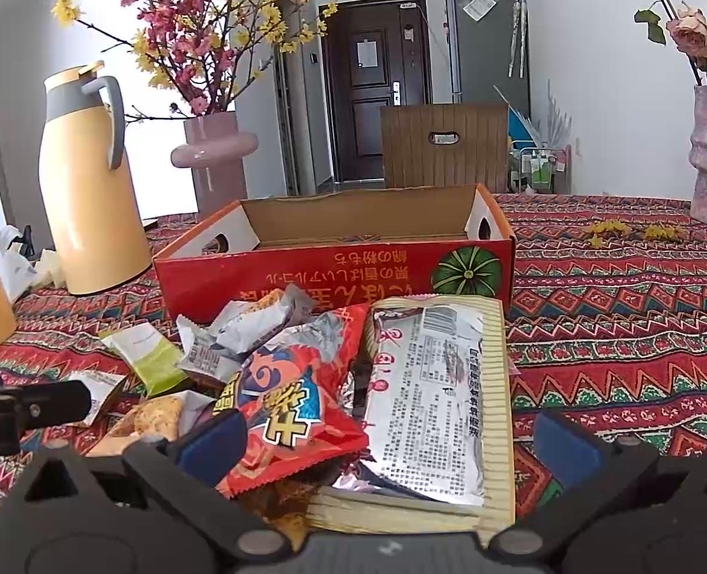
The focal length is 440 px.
which is nearer, the surface at (416,362) or the surface at (326,424) -> the surface at (326,424)
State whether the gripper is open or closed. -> It is open.
How far is the red cardboard box at pixel (331,268) from me, looking through this camera? No need to be exact. -> 14 inches
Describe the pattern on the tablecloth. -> It has rows of multicolored zigzags, diamonds and other geometric shapes on a mostly red background.
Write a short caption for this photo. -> Packaged snacks are piled in front of an open cardboard box on a patterned tablecloth, with vases of flowers nearby.
Is the red chip bag at pixel (296,403) less than 4 inches out from the lens? -> no
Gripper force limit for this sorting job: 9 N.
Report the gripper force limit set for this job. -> 9 N
For this image, is the camera closer to the surface at (517,12) or not, when compared with the surface at (194,297)? -> no
